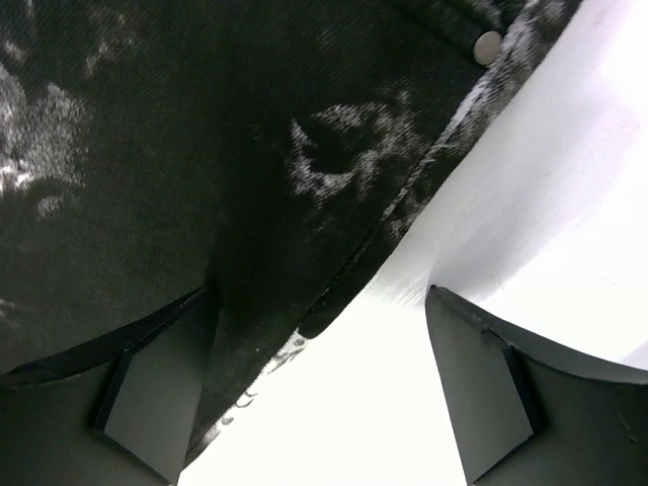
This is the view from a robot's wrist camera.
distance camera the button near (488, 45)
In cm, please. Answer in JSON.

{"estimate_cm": 9.8}

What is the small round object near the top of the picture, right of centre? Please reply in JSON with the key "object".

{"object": "metal button or snap"}

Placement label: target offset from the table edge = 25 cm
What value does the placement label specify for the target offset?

25 cm

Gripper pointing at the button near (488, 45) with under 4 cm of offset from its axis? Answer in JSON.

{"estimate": false}

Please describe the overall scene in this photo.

A dark piece of fabric with pale, worn-looking patches fills the left and upper parts of the view, and its stitched edge runs diagonally across the picture. A bright white surface lies to the right. Two dark gripper fingers extend into the view from the lower left and lower right.

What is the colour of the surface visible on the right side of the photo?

Plain white

